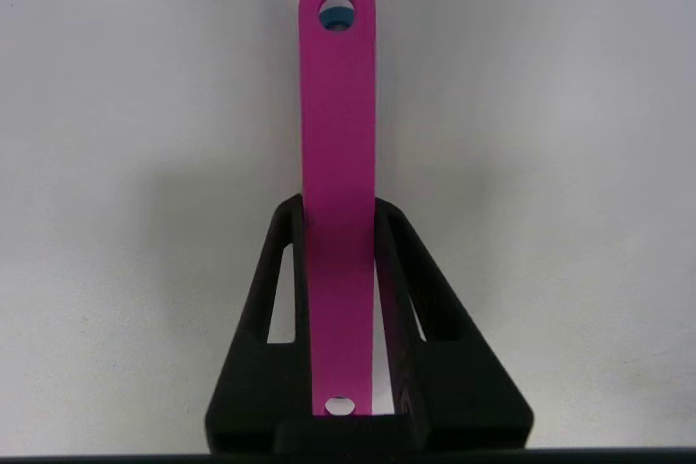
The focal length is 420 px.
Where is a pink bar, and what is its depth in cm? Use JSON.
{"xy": [338, 194], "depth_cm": 11.1}
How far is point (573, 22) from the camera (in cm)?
12.1
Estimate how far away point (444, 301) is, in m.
0.088
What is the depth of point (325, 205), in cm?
11.1
